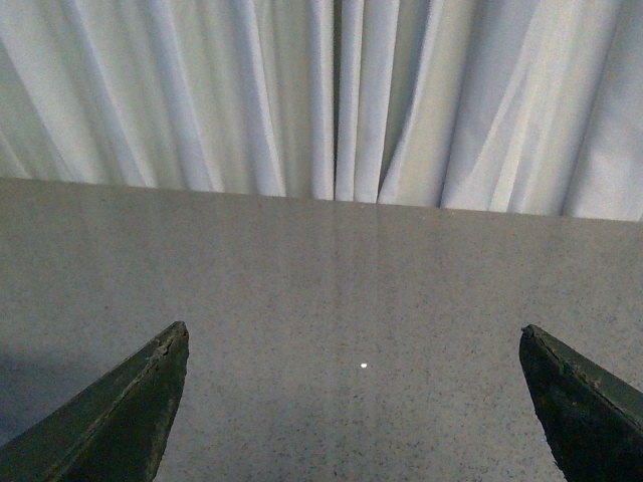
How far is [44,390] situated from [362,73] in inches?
20.45

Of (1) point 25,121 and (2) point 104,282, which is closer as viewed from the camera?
(2) point 104,282

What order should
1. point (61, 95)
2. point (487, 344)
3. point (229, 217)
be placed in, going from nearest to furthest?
point (487, 344) < point (229, 217) < point (61, 95)

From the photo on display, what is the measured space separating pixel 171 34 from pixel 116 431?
2.120 feet

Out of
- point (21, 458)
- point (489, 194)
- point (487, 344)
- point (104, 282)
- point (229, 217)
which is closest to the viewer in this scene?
point (21, 458)

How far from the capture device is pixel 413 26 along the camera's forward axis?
509 millimetres

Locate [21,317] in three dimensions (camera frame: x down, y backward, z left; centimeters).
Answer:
(8.2, -45.3, 34.3)

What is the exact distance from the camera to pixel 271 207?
2.217 feet

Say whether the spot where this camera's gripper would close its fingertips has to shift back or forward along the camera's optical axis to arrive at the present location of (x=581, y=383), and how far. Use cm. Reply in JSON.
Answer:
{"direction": "back", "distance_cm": 2.3}

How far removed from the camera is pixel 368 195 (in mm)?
667

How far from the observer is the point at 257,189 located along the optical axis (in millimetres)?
725

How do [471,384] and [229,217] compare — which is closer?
[471,384]

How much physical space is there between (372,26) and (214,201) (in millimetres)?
377

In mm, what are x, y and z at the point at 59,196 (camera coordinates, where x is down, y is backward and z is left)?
(-92, -737, 487)

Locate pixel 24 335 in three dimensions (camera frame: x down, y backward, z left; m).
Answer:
(0.097, -0.428, 0.321)

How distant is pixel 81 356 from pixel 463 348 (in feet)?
1.256

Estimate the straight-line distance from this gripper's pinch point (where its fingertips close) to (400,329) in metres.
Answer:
0.334

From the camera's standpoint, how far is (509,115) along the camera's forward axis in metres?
0.527

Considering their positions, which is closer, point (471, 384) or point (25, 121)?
point (471, 384)

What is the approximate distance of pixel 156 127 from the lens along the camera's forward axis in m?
0.705

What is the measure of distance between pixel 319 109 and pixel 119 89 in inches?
13.64

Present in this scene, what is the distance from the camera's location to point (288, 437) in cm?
31.9

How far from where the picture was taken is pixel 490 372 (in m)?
0.369

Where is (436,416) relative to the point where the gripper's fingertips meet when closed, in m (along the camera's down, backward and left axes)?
(0.120, -0.232, -0.088)

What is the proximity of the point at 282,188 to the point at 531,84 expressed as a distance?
0.407 m

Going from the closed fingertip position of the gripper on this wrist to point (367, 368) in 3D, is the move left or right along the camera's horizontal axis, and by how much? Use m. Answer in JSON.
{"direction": "right", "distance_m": 0.035}

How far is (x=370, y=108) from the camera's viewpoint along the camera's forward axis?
57.4cm
